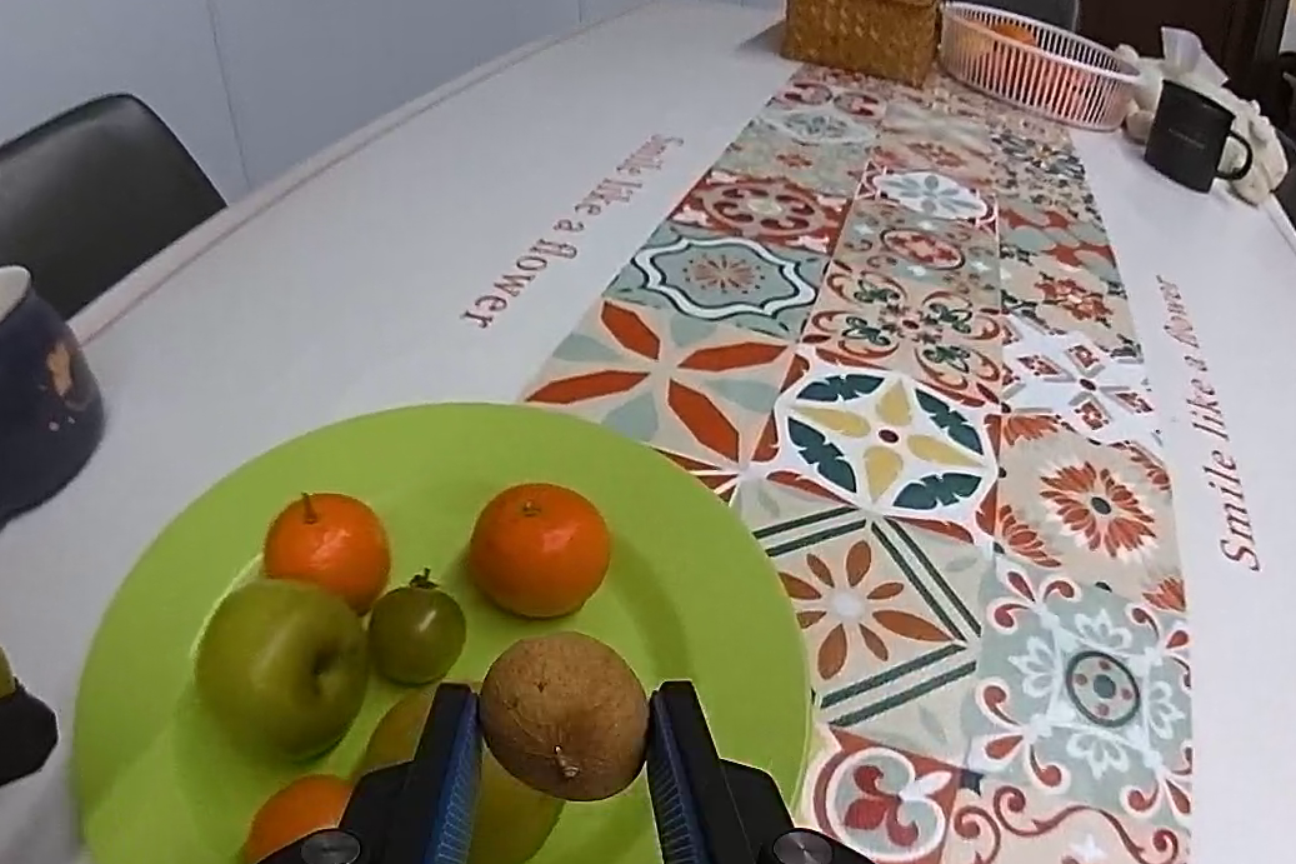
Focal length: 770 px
| object width the small brown fruit at <563, 700> | 2.4cm |
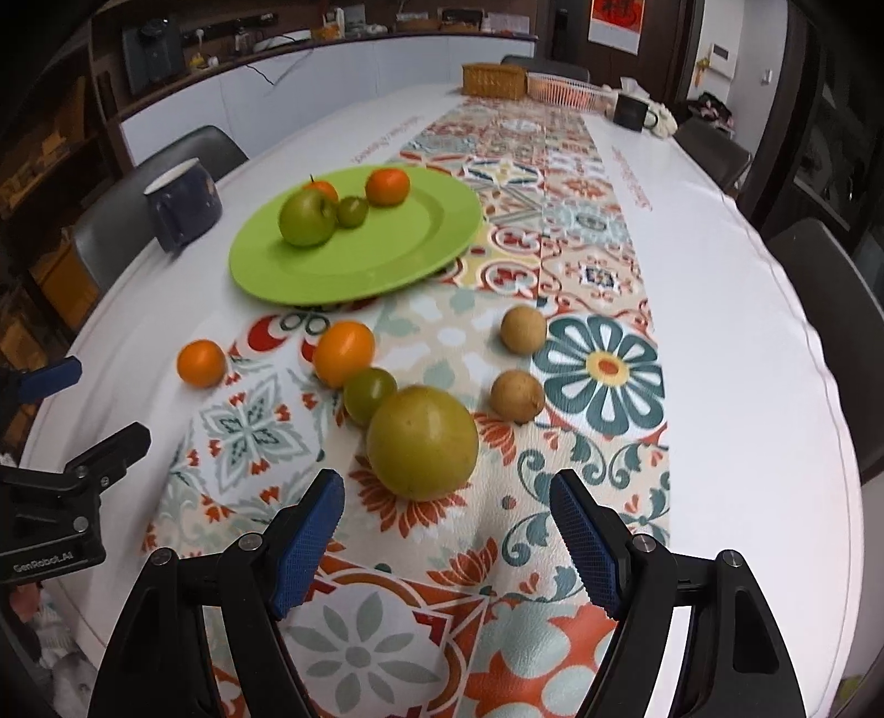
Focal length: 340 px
| object width the large yellow-green round fruit at <421, 442> | 4.5cm |
